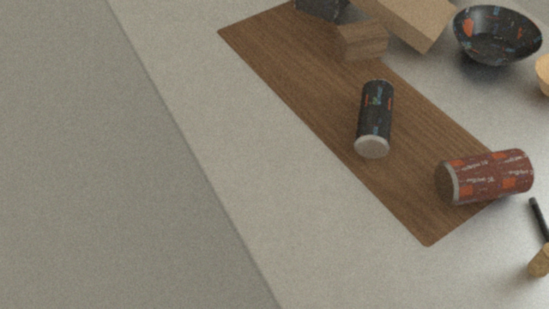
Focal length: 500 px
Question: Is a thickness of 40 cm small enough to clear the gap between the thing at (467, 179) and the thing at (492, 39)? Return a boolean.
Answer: false

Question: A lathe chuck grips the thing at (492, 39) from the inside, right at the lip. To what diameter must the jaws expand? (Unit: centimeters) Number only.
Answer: 16

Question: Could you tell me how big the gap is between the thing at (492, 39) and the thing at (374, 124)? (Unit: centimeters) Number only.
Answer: 17

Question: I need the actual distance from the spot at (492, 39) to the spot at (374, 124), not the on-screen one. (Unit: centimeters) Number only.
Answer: 39

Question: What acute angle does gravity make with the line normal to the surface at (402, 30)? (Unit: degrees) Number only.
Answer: 90

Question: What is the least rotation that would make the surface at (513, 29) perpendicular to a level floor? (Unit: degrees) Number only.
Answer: 41

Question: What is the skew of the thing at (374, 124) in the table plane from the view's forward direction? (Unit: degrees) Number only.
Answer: 12

